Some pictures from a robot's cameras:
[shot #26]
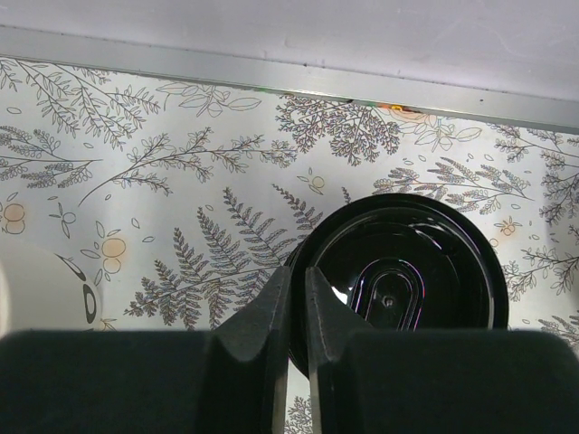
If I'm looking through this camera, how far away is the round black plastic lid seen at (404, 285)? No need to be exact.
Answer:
Roughly 0.16 m.
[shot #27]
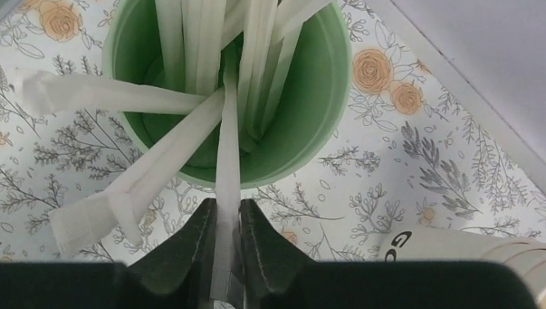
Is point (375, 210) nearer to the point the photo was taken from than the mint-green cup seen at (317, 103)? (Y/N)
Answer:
N.
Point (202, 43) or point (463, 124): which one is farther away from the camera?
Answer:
Point (463, 124).
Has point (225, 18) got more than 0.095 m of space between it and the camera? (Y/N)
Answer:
Y.
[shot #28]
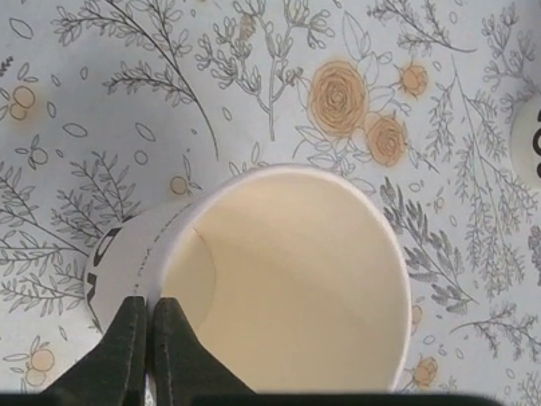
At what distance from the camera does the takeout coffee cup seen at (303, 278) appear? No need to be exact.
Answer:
Roughly 0.20 m.
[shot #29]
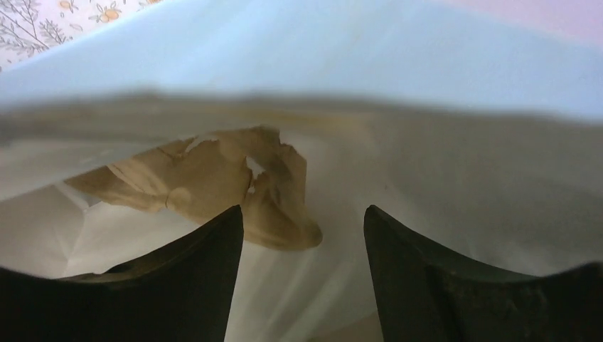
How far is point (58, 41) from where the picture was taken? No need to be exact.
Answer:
Roughly 0.31 m.
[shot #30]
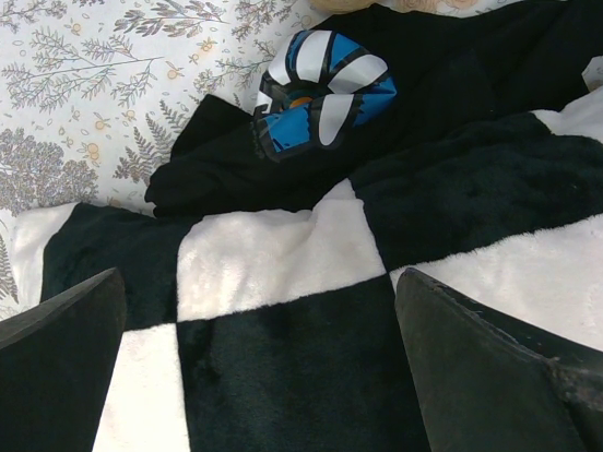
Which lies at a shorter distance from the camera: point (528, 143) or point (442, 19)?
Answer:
Point (528, 143).
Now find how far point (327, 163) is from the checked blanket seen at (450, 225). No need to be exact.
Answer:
Roughly 0.13 m.
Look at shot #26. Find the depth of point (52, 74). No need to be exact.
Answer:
Roughly 0.24 m.
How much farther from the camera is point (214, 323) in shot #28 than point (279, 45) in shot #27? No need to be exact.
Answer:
0.06 m.
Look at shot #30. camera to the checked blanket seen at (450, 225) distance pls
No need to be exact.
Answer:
Roughly 0.29 m.
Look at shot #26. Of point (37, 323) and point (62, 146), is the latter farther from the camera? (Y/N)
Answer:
Y.
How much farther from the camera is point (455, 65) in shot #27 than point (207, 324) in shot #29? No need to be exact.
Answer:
0.27 m.
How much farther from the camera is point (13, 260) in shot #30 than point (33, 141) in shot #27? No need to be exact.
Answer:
0.16 m.
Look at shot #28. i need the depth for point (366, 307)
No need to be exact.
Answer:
Roughly 0.19 m.
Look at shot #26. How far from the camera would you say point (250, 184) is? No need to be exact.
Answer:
Roughly 0.24 m.
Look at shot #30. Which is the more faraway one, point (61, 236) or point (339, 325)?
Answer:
Point (61, 236).
